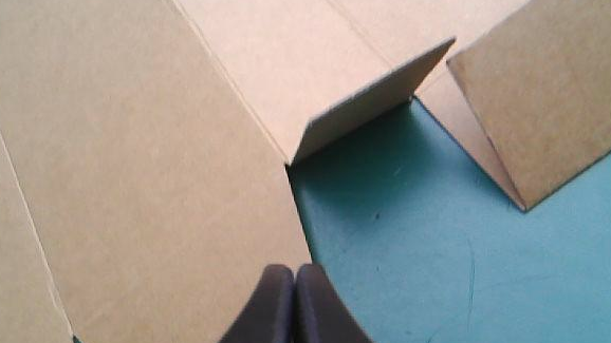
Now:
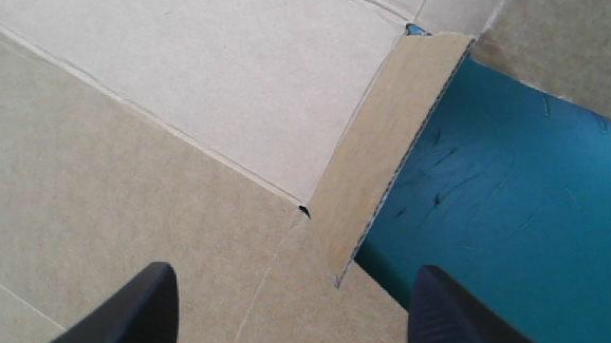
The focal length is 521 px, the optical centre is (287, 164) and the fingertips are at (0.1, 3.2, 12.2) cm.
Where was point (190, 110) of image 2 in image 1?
[251, 77]
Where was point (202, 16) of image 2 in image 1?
[292, 36]
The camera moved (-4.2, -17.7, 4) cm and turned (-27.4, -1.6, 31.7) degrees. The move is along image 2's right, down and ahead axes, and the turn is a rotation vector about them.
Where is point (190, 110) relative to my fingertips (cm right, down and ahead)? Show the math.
In image 1: (251, 77)
Lens distortion: small
Corrected for the turn = (251, 77) rotated by (27.4, 1.6, -31.7) degrees = (133, -171)
Disparity in y = -171 − 110 = -281 px
Pixels from centre = -171 − 164 = -335 px
Depth = (focal length × move down − pixels from centre × move ahead) ÷ disparity = (521 × (-17.7) − (-335) × 4) ÷ (-281) = (-9221.7 − (-1340)) ÷ (-281) = -7881.7 ÷ (-281) = 28.0 cm
Right of the camera = (x − centre x) × depth ÷ focal length = (190 − 287) × 28.0 ÷ 521 = -5.2 cm
Down from the camera = (y − centre y) × depth ÷ focal length = (110 − 164) × 28.0 ÷ 521 = -2.9 cm
From the fingertips = (right, down, depth) − fingertips = (-5.2, -2.9, 28.0) − (0.1, 3.2, 12.2) = (-5.3, -6.1, 15.8) cm
Between the fingers? no
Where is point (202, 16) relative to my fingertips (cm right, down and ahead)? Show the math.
In image 1: (292, 36)
Lens distortion: small
Corrected for the turn = (292, 36) rotated by (27.4, 1.6, -31.7) degrees = (142, -256)
Disparity in y = -256 − 16 = -272 px
Pixels from centre = -256 − 164 = -420 px
Depth = (focal length × move down − pixels from centre × move ahead) ÷ disparity = (521 × (-17.7) − (-420) × 4) ÷ (-272) = (-9221.7 − (-1680)) ÷ (-272) = -7541.7 ÷ (-272) = 27.7 cm
Right of the camera = (x − centre x) × depth ÷ focal length = (202 − 287) × 27.7 ÷ 521 = -4.5 cm
Down from the camera = (y − centre y) × depth ÷ focal length = (16 − 164) × 27.7 ÷ 521 = -7.9 cm
From the fingertips = (right, down, depth) − fingertips = (-4.5, -7.9, 27.7) − (0.1, 3.2, 12.2) = (-4.6, -11.1, 15.5) cm
Between the fingers? no
